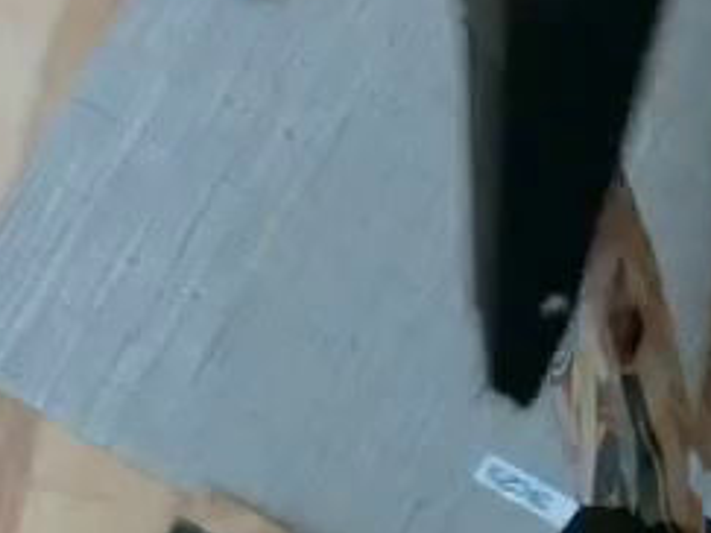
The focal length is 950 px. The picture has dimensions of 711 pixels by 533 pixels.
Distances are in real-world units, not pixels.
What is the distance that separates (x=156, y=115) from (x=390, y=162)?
0.231 ft

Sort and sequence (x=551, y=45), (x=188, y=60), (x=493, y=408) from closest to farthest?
(x=551, y=45)
(x=493, y=408)
(x=188, y=60)

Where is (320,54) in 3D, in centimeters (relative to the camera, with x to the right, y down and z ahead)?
(-0.9, -6.3, 30.0)

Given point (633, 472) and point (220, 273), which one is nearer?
point (633, 472)

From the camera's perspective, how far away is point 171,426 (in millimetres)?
288

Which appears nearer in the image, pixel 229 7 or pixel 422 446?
pixel 422 446

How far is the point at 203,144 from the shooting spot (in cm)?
30.0

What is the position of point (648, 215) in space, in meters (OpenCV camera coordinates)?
(0.089, -0.016, 0.280)

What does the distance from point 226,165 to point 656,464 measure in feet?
0.725

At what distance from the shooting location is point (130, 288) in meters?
0.296

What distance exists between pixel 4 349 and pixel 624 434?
23.5 centimetres

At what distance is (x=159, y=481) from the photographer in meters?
0.286

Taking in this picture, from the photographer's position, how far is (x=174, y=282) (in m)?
0.295

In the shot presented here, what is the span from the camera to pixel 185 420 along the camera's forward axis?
0.288 metres

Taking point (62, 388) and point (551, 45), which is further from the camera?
point (62, 388)

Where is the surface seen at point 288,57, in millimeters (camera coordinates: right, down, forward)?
(-18, -62, 301)

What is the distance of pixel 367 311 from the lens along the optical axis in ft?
0.939

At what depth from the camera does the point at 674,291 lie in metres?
0.275

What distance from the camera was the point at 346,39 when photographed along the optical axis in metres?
0.300

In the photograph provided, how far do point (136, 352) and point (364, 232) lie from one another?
7.5cm

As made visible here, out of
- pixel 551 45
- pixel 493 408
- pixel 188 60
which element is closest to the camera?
pixel 551 45

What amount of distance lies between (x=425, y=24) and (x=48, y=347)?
5.78 inches

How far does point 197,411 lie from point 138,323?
3.1cm
